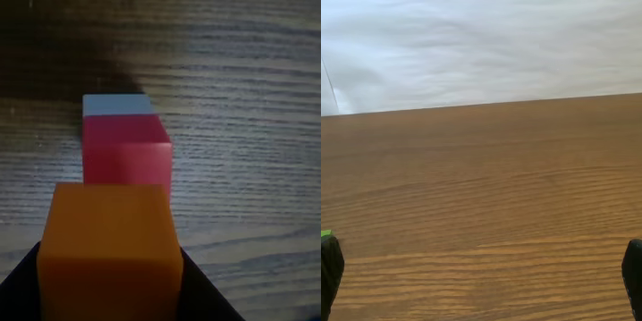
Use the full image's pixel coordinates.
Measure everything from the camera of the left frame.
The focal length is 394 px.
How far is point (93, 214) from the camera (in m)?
0.085
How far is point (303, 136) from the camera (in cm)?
17.0
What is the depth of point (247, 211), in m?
0.181
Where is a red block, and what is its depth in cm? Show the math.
Pixel: (130, 150)
Edges: (84, 155), (171, 155)
Apparent span = 171 - 84 = 87 px
Real span ≈ 2.5 cm
Distance = focal length * real span / apparent span = 394 * 2.5 / 87 = 11.3 cm
